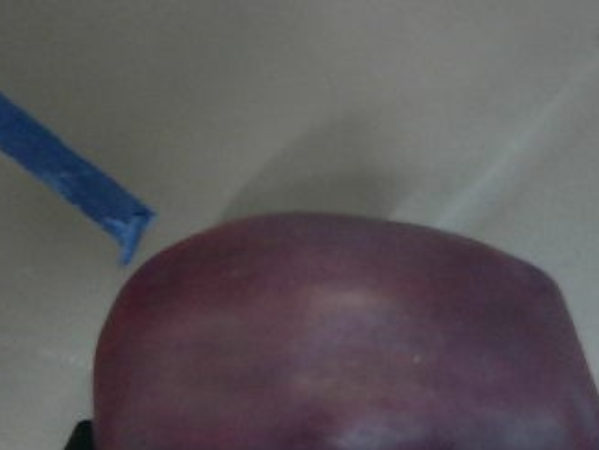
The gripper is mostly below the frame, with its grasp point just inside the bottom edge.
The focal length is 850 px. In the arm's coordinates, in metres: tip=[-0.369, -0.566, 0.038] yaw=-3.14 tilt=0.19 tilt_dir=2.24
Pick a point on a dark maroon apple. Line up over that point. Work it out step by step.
Dark maroon apple: pixel (338, 395)
Spot straight below the gripper: (349, 442)
Offset right in the picture ≈ -0.007 m
Offset up in the picture ≈ 0.024 m
Picture right, in the arm's axes = (cos(yaw), sin(yaw)) = (cos(-3.14), sin(-3.14)) = (-1.000, -0.002)
Picture up, in the arm's axes = (-sin(yaw), cos(yaw)) = (0.002, -1.000)
Move = offset right * picture right + offset up * picture up = -0.007 * (-1.000, -0.002) + 0.024 * (0.002, -1.000) = (0.007, -0.024) m
Target = tip + move = (-0.369, -0.566) + (0.007, -0.024) = (-0.362, -0.590) m
Length of the move = sqrt(0.007^2 + (-0.024)^2) = 0.025 m
Lined up before moving (within 0.02 m)? 0.025 >= 0.02, so no
